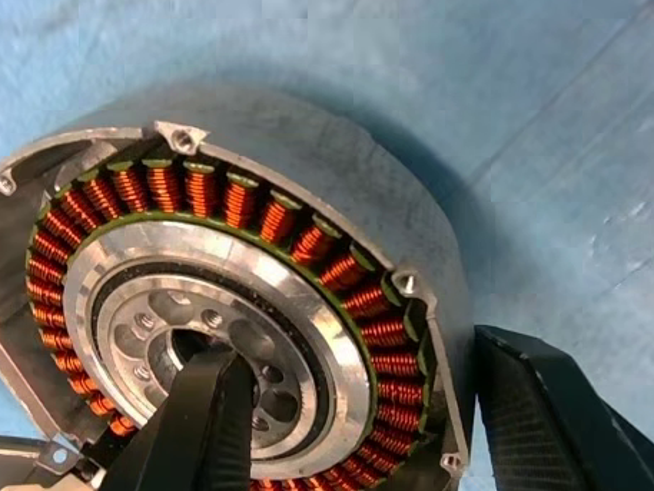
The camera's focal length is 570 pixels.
Find which of the spot at (x=410, y=297) and the spot at (x=493, y=284) lies farther from the camera.
Answer:
The spot at (x=493, y=284).
What depth does the camera see the spot at (x=325, y=361) at?
Answer:
Approx. 93 mm.
Not the pixel distance, the real one: how far is the spot at (x=441, y=309) from the spot at (x=324, y=328)?
Answer:
Approx. 19 mm.
From where this photo was taken, how far away is the spot at (x=324, y=328)?
Answer:
Approx. 89 mm.
